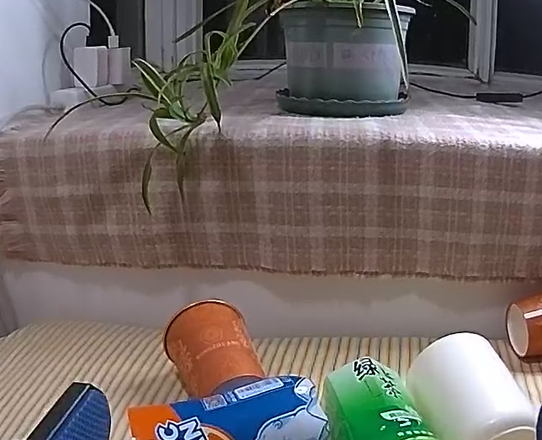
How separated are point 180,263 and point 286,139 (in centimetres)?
15.7

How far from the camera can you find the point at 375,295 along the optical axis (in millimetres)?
476

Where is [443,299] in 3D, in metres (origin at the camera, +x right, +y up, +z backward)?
(0.163, -0.075, -0.468)

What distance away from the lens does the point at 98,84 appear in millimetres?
648

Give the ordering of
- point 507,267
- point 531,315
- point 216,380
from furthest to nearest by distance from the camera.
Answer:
point 507,267 > point 531,315 > point 216,380

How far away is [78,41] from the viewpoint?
2.159 feet

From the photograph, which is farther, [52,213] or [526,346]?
[52,213]

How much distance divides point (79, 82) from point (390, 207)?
0.465m

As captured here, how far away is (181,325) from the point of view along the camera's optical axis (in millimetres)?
399

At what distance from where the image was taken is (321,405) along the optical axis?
0.320 m

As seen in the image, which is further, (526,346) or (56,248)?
(56,248)

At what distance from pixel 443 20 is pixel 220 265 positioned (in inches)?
35.96

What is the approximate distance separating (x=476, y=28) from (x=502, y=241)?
0.819m

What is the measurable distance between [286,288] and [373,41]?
261 mm

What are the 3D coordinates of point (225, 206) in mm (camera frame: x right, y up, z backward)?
(-40, 12, -465)

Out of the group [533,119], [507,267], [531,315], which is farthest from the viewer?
[533,119]

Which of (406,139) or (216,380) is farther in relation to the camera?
(406,139)

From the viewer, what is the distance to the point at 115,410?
0.384 metres

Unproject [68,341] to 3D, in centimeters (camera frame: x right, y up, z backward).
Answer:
(-20.6, -12.0, -48.5)

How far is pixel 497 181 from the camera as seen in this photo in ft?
1.379

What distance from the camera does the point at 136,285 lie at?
507mm

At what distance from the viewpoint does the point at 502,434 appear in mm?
268

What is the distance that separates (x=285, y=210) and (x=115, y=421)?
0.230 m
